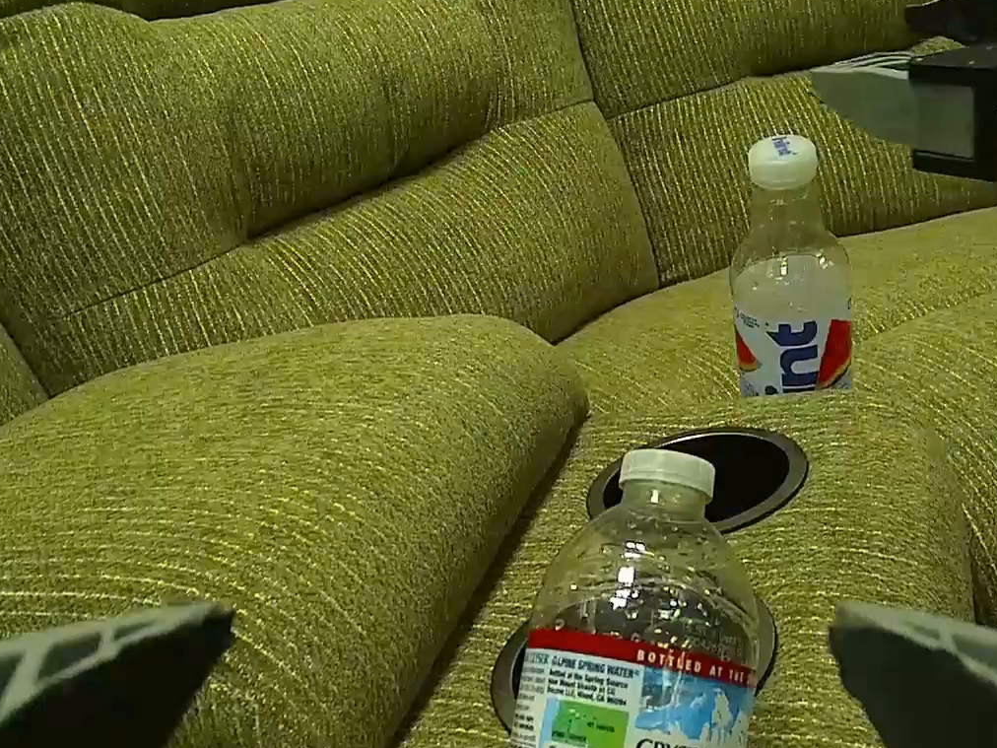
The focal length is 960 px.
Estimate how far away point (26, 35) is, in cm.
67.5
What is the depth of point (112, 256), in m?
0.697
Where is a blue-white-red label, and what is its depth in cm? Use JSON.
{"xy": [628, 727], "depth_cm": 22.2}
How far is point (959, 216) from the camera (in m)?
1.025
